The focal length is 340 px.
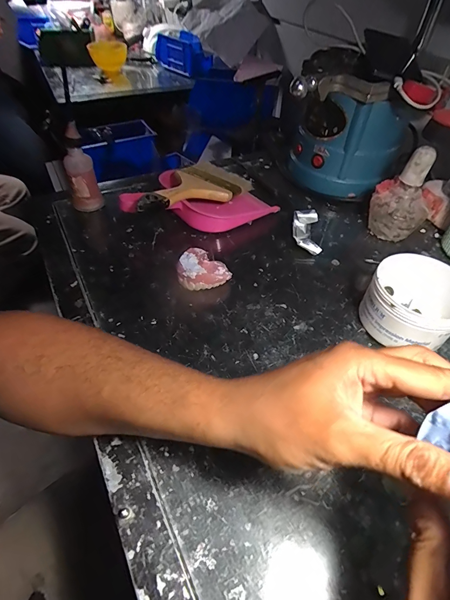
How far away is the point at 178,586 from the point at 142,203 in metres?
0.351

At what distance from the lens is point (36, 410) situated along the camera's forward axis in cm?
25.3

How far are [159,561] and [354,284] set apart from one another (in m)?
0.339

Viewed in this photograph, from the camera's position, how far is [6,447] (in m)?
1.058

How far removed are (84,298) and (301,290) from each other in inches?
9.96

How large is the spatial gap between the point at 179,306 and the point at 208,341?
59 mm

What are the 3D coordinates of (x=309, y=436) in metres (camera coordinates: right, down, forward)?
(0.043, 0.070, 0.172)

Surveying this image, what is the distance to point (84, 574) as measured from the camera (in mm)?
448

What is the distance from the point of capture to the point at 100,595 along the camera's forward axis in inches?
17.48

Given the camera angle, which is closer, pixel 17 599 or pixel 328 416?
pixel 328 416

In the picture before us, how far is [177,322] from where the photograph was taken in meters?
0.358

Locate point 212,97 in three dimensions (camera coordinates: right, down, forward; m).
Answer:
(-0.030, -0.497, 0.828)

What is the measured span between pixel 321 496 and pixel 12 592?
0.366 m

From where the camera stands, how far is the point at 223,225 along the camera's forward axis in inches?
18.77

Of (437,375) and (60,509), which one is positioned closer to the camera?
(437,375)

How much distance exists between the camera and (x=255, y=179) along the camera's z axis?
1.883ft

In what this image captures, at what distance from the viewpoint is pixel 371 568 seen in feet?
0.753

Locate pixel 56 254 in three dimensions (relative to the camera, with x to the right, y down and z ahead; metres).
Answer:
(-0.569, -0.154, 1.135)

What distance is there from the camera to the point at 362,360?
0.187 meters

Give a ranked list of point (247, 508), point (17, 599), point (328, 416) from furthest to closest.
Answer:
point (17, 599) → point (247, 508) → point (328, 416)

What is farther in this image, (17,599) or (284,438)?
(17,599)

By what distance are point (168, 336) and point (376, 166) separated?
1.412 ft

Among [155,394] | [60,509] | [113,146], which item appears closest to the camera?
[155,394]
